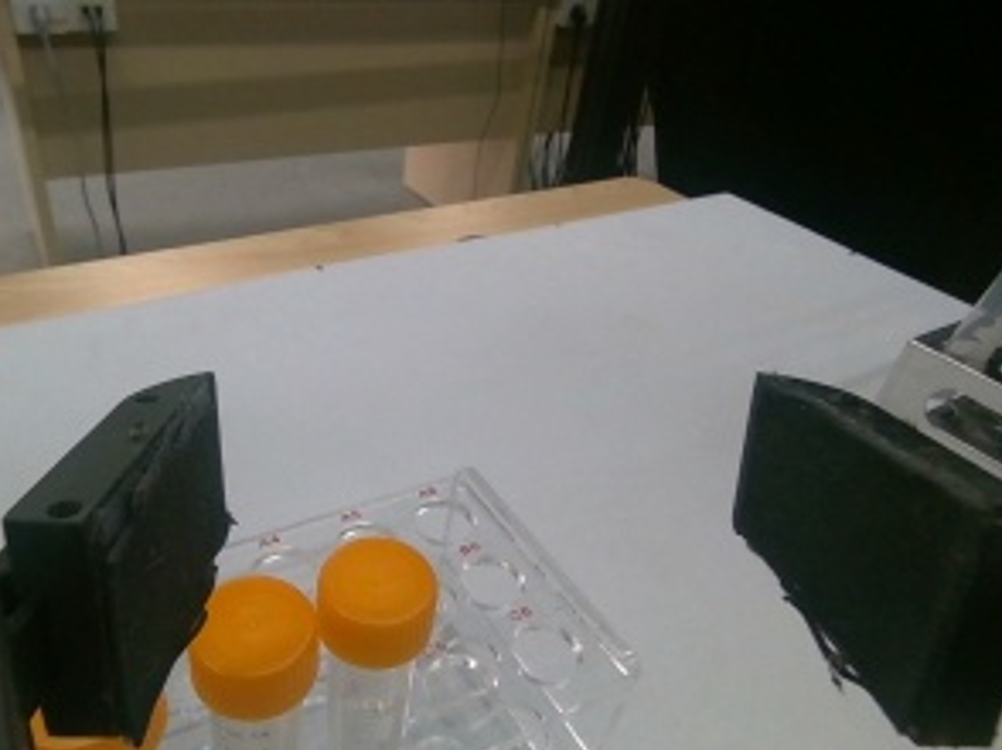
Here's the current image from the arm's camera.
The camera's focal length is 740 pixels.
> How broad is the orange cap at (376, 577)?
Close to 19 millimeters.
